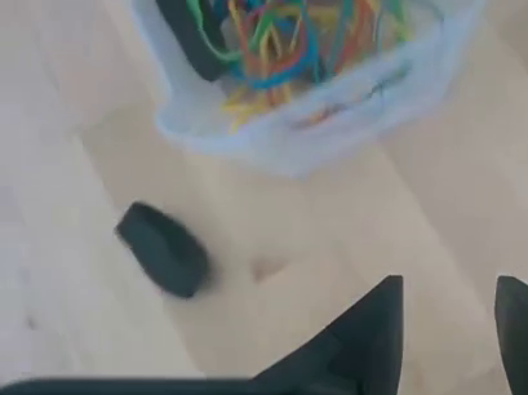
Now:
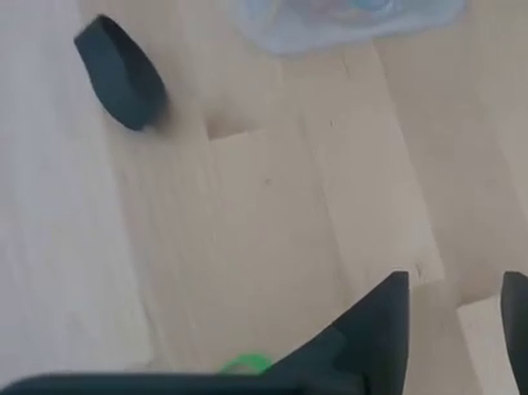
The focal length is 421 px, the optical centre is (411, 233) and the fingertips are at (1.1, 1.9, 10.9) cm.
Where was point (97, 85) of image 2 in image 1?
[146, 266]
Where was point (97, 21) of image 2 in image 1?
[131, 210]
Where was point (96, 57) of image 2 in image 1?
[139, 244]
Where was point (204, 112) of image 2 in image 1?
[248, 263]
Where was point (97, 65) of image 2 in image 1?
[141, 247]
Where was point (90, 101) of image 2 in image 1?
[141, 278]
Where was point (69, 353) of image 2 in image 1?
out of view
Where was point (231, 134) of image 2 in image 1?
[276, 272]
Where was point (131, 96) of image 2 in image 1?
[176, 266]
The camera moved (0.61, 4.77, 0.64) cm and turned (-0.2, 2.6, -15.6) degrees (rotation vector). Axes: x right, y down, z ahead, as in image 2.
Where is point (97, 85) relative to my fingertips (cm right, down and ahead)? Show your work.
Same point in image 1: (146, 266)
Lens distortion: small
With the camera's turn undone = (146, 266) rotated by (0.2, -2.6, 15.6) degrees = (120, 188)
Parallax in y = 188 - 85 = 103 px
Pixels from centre = 188 - 233 = -45 px
Depth = (focal length * move down - pixels from centre * move ahead) / parallax = (421 * 4.77 - (-45) * 0.64) / 103 = (2008.17 - (-28.8)) / 103 = 2036.97 / 103 = 19.8 cm
Right of the camera ~ -15.0 cm
Down from the camera ~ -7.0 cm
From the fingertips = (right, down, depth) - fingertips = (-15.0, -7.0, 19.8) - (1.1, 1.9, 10.9) = (-16.1, -8.9, 8.9) cm
Would the fingertips close on that exact spot? no
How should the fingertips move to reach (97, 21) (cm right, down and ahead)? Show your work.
Same point in image 1: (131, 210)
Lens distortion: small
With the camera's turn undone = (131, 210) rotated by (0.2, -2.6, 15.6) degrees = (120, 128)
Parallax in y = 128 - 21 = 107 px
Pixels from centre = 128 - 233 = -105 px
Depth = (focal length * move down - pixels from centre * move ahead) / parallax = (421 * 4.77 - (-105) * 0.64) / 107 = (2008.17 - (-67.2)) / 107 = 2075.37 / 107 = 19.4 cm
Right of the camera ~ -14.7 cm
Down from the camera ~ -9.9 cm
From the fingertips = (right, down, depth) - fingertips = (-14.7, -9.9, 19.4) - (1.1, 1.9, 10.9) = (-15.8, -11.8, 8.5) cm
Would the fingertips close on that exact spot? no
